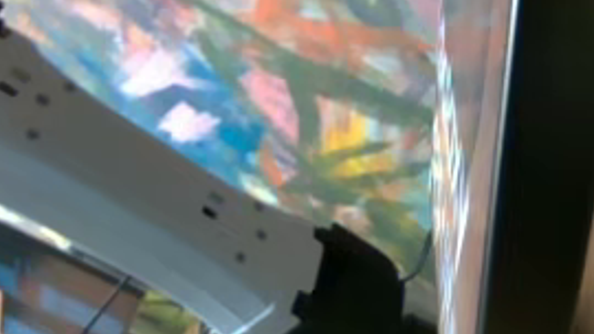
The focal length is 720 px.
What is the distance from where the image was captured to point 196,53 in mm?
1267

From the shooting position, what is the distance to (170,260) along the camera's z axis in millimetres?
361

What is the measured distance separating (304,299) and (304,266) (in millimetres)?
17

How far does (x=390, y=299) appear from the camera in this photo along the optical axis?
16.17 inches

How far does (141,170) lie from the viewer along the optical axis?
358 millimetres

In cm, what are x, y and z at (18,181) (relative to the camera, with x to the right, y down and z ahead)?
(-11.6, 0.5, 33.8)

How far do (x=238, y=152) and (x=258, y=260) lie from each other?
111.2cm

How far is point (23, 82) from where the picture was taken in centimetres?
34.4

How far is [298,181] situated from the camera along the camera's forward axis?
4.913ft

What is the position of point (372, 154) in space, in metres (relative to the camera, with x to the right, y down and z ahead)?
(0.143, -0.023, 1.322)

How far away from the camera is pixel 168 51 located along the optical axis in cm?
129.1

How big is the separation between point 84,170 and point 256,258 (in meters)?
0.090

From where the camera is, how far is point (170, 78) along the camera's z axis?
1351mm

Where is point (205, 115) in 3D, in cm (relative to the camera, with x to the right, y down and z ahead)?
(-16.5, -10.0, 141.3)

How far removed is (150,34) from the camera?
126.8 cm

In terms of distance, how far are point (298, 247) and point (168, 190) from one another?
0.242 ft

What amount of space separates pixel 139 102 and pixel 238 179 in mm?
259

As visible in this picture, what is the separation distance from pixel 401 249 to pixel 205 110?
1.708 ft
